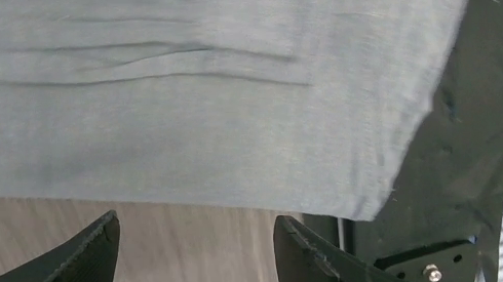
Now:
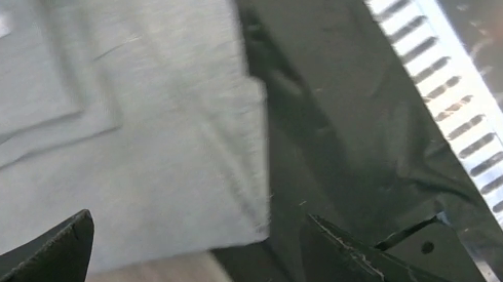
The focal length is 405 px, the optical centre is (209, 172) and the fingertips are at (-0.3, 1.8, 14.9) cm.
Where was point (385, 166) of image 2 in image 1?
[466, 195]
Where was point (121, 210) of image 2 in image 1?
[271, 159]
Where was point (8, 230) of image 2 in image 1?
[146, 139]
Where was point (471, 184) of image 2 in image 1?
[500, 222]
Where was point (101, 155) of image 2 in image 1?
[279, 101]
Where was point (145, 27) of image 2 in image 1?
[386, 8]
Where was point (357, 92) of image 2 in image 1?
[480, 132]
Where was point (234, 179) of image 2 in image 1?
[380, 166]
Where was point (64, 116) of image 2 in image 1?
[283, 56]
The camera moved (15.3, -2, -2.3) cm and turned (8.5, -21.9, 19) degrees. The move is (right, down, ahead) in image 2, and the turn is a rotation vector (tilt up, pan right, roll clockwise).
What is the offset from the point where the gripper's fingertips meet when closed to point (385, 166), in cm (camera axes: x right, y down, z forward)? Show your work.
Match in image 1: (466, 195)
Lens distortion: small
With the camera's turn undone = (466, 195) rotated by (-8.5, 21.9, -19) degrees = (773, 122)
Disparity in x = 773 - 385 = 388 px
Pixels from centre = 773 - 209 = 564 px
Depth = (focal length · move right - pixels from centre · move ahead) / disparity = (405 · 15.3 - 564 · (-2.3)) / 388 = (6196.5 - (-1297.2)) / 388 = 7493.7 / 388 = 19.3 cm
Right of the camera = (x - centre x) · depth / focal length = (385 - 209) · 19.3 / 405 = 8.4 cm
Down from the camera = (y - centre y) · depth / focal length = (166 - 172) · 19.3 / 405 = -0.3 cm
From the fingertips = (right, down, depth) - fingertips = (8.4, -0.3, 19.3) - (-0.3, 1.8, 14.9) = (8.7, -2.1, 4.4) cm
If I closed now, would that point be between the fingertips? no
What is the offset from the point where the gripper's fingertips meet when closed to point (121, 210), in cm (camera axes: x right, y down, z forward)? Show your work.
Match in image 1: (271, 159)
Lens distortion: small
With the camera's turn undone = (271, 159) rotated by (-8.5, 21.9, -19) degrees = (447, 171)
Disparity in x = 447 - 121 = 326 px
Pixels from centre = 447 - 209 = 238 px
Depth = (focal length · move right - pixels from centre · move ahead) / disparity = (405 · 15.3 - 238 · (-2.3)) / 326 = (6196.5 - (-547.4)) / 326 = 6743.9 / 326 = 20.7 cm
Right of the camera = (x - centre x) · depth / focal length = (121 - 209) · 20.7 / 405 = -4.5 cm
Down from the camera = (y - centre y) · depth / focal length = (210 - 172) · 20.7 / 405 = 1.9 cm
From the fingertips = (right, down, depth) - fingertips = (-4.5, 1.9, 20.7) - (-0.3, 1.8, 14.9) = (-4.2, 0.1, 5.8) cm
If I closed now, would that point be between the fingertips? no
